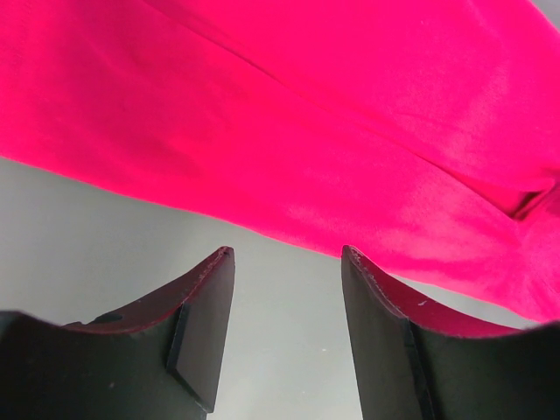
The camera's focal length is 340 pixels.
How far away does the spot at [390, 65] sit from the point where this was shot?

The spot at [390, 65] sits 21.6 cm from the camera.

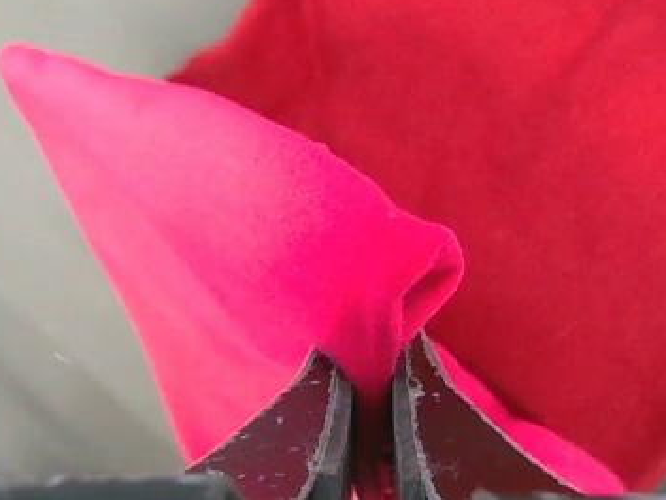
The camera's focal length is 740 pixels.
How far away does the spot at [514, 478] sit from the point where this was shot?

The spot at [514, 478] sits 7.6 cm from the camera.

